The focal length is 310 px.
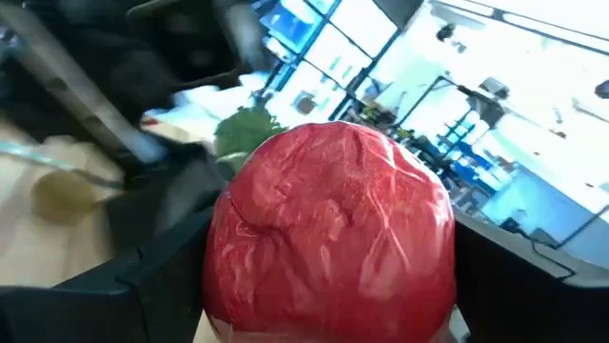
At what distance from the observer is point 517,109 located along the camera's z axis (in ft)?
11.423

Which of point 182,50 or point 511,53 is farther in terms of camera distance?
point 511,53

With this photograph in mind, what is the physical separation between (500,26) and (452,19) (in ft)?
1.704

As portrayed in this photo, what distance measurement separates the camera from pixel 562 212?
308.2 centimetres

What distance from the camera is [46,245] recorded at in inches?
14.47

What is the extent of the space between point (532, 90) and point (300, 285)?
4.244 m

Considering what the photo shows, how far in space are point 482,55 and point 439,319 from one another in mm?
4258

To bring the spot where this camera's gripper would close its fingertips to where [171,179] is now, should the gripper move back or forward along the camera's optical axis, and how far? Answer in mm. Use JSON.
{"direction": "forward", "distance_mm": 61}

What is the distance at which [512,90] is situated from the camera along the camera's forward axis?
3.505 metres

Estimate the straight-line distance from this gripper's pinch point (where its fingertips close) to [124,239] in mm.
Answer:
104

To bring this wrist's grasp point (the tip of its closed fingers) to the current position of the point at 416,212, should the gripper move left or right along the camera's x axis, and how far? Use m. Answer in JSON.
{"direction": "right", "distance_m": 0.018}

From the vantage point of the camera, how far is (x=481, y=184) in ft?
12.108

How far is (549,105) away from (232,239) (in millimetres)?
4229

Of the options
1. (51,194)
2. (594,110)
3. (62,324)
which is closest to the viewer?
(62,324)

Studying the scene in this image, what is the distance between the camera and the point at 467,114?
11.962 ft

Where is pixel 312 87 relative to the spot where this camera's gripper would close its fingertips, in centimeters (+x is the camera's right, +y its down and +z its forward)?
(11.6, -108.8, 391.0)

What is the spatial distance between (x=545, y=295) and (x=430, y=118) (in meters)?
4.114

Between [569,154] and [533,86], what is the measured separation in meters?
0.816

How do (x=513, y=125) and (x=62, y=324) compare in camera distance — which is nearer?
(x=62, y=324)

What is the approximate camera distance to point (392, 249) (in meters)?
0.071

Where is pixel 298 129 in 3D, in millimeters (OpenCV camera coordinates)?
(-1, -13, 97)

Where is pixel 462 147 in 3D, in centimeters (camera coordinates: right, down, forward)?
(193.0, -27.3, 371.8)

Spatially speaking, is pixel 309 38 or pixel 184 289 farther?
pixel 309 38

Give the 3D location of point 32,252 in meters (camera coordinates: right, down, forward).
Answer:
(-0.310, 0.095, 0.352)

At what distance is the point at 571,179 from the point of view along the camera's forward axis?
3.184m

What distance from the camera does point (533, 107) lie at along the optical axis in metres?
3.385

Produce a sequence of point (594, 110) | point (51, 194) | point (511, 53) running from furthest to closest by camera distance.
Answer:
1. point (511, 53)
2. point (594, 110)
3. point (51, 194)
